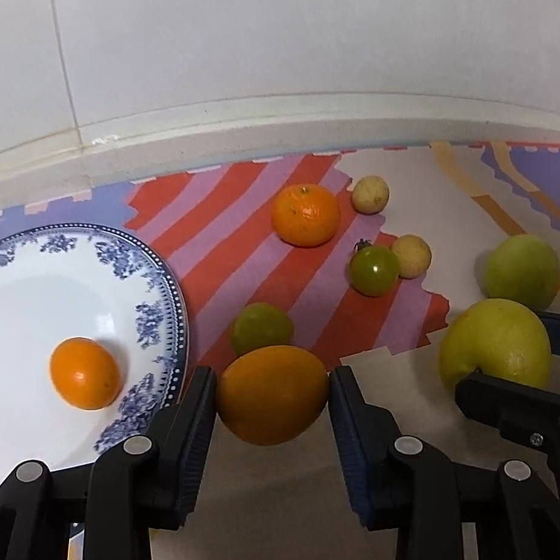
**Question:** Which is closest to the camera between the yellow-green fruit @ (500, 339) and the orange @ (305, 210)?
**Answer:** the yellow-green fruit

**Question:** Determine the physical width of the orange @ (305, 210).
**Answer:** 4.2 centimetres

